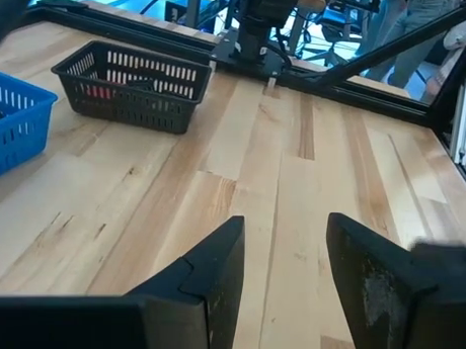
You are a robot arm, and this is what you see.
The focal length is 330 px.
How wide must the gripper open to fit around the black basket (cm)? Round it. about 15cm
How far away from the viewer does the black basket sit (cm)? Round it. about 35cm
